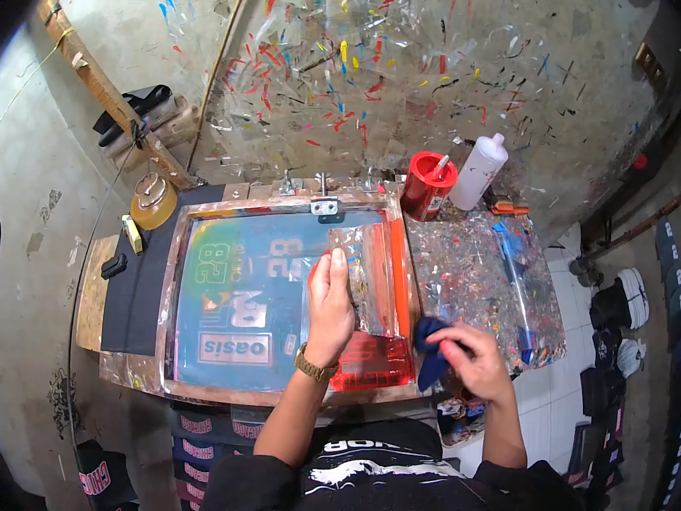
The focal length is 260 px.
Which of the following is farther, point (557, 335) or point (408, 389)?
point (557, 335)

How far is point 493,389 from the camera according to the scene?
10.28 inches

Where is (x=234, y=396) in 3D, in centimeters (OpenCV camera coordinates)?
(-19.5, 25.3, 39.8)

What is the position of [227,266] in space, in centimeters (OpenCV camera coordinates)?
(-25.9, 2.5, 56.3)

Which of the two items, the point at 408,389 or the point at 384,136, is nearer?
the point at 408,389

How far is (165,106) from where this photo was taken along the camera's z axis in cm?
43.3

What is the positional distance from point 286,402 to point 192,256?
1.466 ft

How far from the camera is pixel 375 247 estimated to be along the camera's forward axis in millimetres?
278

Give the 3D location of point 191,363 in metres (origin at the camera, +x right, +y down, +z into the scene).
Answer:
(-0.324, 0.230, 0.464)

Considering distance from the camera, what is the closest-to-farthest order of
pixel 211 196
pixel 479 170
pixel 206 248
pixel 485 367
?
pixel 485 367 < pixel 479 170 < pixel 206 248 < pixel 211 196

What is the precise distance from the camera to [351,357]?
481 mm

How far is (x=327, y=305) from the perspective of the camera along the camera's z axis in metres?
0.285

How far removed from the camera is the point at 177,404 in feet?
3.033

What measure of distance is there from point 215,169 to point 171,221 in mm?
197

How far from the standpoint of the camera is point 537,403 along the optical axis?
0.931 meters

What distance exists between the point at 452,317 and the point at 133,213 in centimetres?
91.1

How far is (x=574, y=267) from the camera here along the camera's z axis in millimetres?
1255

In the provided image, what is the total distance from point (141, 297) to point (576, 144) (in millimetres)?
1336

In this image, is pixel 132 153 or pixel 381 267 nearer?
pixel 381 267

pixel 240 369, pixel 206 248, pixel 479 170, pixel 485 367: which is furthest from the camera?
pixel 206 248

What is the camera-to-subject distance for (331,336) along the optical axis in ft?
0.926

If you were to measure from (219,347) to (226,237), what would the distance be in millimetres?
263

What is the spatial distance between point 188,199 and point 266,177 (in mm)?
243
